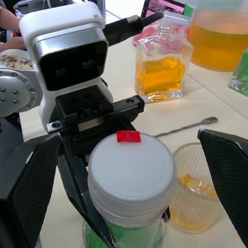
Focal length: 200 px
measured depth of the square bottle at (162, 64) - 15.1 in
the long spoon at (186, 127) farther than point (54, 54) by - 11.0 in
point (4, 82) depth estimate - 7.6 in
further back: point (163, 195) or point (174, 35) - point (174, 35)
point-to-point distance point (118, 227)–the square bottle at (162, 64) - 13.3 in
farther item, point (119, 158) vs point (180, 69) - point (180, 69)
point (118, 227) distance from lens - 3.7 in
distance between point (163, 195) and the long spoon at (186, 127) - 12.3 in
